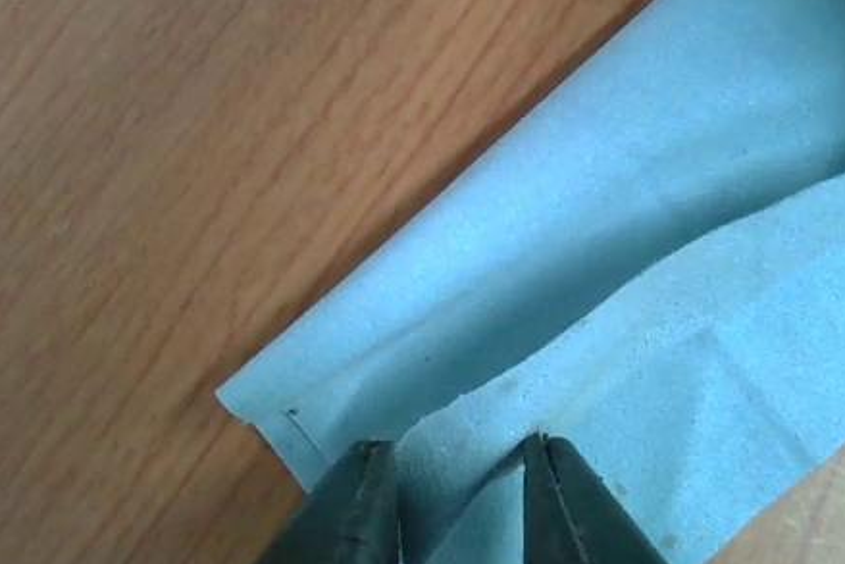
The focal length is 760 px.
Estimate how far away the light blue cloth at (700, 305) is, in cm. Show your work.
Real size ≈ 6.7 cm
Opposite edges: (535, 108), (828, 456)
Size in the image = √((828 − 535)² + (456 − 108)²) = 455 px
Depth = focal length × real size / size in the image = 760 × 6.7 / 455 = 11.2 cm
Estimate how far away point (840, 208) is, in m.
0.11
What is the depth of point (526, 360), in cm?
9.9
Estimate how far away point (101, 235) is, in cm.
11.9
